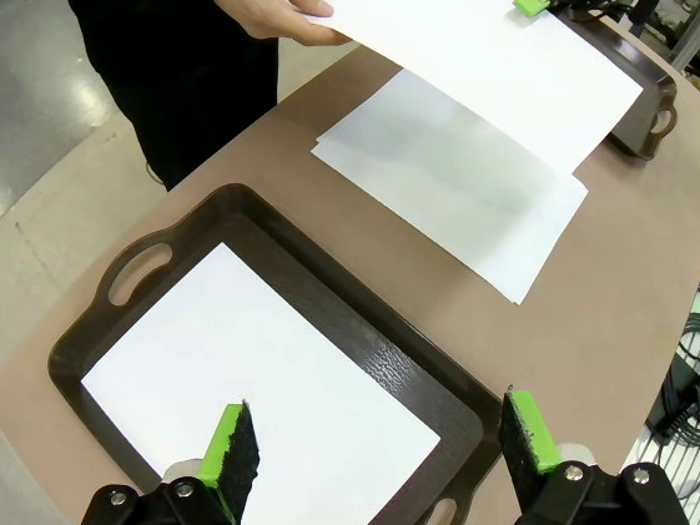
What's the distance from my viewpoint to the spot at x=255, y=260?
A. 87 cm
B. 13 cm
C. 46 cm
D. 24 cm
C. 46 cm
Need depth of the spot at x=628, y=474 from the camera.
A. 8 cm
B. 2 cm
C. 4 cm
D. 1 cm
A. 8 cm
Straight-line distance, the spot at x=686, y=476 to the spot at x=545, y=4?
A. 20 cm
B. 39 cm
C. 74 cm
C. 74 cm
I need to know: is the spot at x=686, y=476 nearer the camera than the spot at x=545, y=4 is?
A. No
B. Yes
A. No
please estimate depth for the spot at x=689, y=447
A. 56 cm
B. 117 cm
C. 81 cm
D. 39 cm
A. 56 cm
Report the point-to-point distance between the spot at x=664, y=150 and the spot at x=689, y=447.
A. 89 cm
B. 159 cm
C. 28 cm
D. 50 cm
D. 50 cm
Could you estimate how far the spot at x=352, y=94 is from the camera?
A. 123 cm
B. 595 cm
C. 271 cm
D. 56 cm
D. 56 cm
